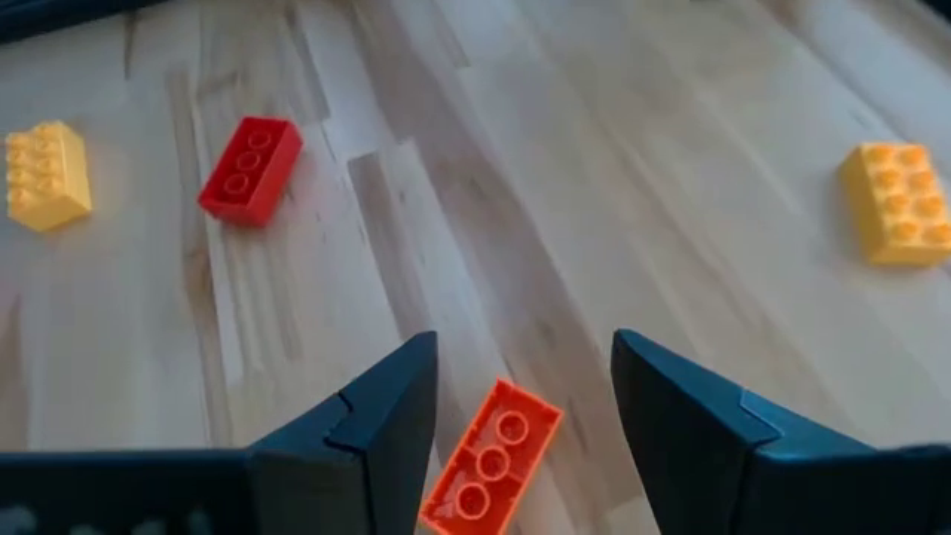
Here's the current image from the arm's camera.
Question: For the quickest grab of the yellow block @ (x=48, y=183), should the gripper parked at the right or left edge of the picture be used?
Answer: Left

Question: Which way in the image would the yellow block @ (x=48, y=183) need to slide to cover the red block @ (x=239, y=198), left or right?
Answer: Right

